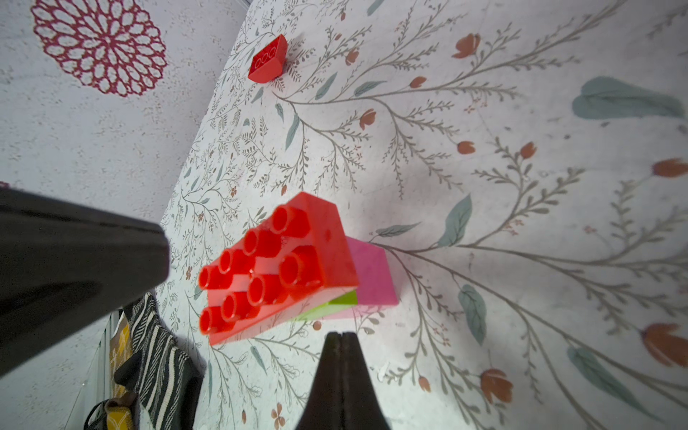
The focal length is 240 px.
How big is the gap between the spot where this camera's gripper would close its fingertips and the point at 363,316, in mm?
53

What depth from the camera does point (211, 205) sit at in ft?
1.126

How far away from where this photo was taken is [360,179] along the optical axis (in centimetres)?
17.6

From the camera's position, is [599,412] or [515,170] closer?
[599,412]

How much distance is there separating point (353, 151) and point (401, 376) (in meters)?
0.140

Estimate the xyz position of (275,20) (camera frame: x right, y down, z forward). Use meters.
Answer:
(-0.103, -0.275, 0.374)

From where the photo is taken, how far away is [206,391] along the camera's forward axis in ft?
0.754

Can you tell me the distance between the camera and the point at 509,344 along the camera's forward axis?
100 mm

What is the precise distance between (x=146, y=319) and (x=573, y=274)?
0.506 metres

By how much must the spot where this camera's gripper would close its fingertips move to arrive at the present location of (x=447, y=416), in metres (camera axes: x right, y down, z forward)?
(0.047, 0.034, 0.011)

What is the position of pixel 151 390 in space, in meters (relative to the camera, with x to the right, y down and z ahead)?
(-0.234, 0.206, 0.295)

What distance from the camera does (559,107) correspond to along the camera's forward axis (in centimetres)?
11.0

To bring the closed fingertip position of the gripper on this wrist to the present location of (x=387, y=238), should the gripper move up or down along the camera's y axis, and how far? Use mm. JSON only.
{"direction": "up", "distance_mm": 34}

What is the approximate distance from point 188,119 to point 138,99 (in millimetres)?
88

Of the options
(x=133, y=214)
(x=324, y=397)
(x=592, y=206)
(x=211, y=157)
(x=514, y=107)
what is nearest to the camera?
(x=324, y=397)

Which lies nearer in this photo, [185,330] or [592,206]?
[592,206]

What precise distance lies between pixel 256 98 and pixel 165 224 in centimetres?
30.4

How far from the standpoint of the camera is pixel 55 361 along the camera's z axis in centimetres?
51.2

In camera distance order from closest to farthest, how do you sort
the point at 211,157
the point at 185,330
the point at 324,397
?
the point at 324,397 < the point at 185,330 < the point at 211,157

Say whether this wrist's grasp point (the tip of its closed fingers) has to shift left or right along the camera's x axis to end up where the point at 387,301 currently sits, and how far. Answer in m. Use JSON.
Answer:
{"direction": "right", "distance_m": 0.024}

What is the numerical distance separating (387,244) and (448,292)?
0.042m

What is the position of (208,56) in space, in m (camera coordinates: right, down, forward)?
(-0.296, -0.320, 0.534)

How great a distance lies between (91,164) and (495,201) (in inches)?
26.04

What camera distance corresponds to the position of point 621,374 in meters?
0.080

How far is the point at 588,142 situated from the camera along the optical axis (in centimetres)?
10.1

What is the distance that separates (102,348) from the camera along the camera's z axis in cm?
52.2

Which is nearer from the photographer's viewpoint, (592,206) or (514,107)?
(592,206)
